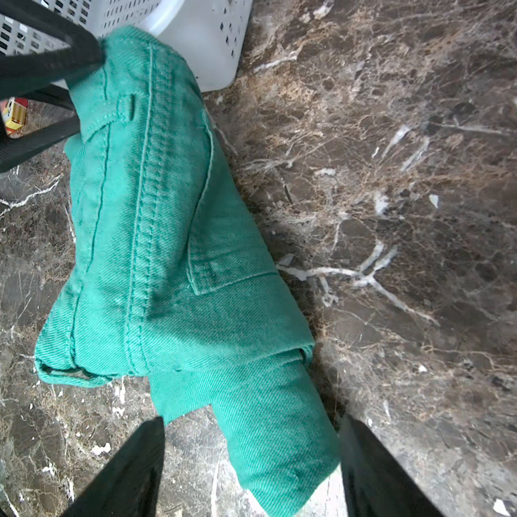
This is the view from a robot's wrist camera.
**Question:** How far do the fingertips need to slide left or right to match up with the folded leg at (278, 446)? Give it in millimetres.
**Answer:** right: 15

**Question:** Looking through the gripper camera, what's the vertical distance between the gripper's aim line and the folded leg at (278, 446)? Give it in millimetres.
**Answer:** down: 64

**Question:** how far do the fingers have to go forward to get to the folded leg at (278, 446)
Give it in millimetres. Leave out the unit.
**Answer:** 36

